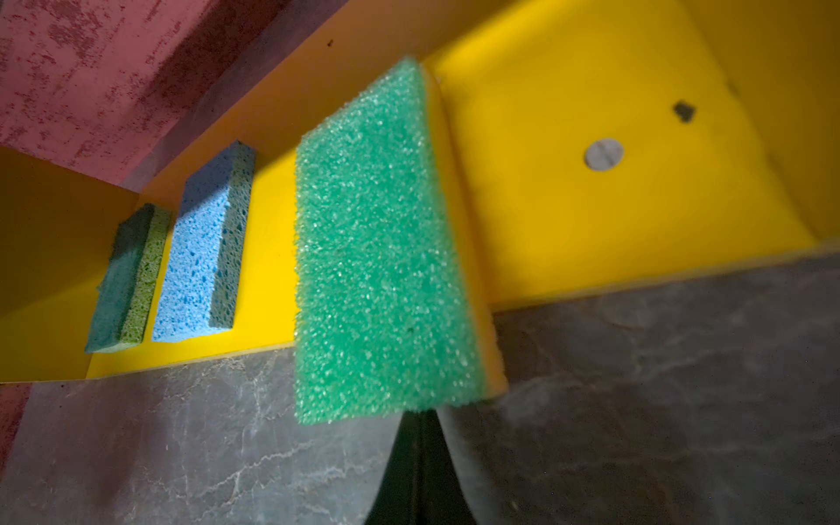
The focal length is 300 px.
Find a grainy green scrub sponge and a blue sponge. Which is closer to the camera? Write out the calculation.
Grainy green scrub sponge: at (395, 343), depth ≈ 8.6 cm
Blue sponge: at (197, 305), depth ≈ 17.2 cm
Depths: 8.6 < 17.2
Closer: grainy green scrub sponge
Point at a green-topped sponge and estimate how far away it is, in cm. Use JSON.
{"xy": [127, 288], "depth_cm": 23.6}
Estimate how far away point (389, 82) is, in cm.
11.3
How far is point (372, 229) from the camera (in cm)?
10.2
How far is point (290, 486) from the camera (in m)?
0.136
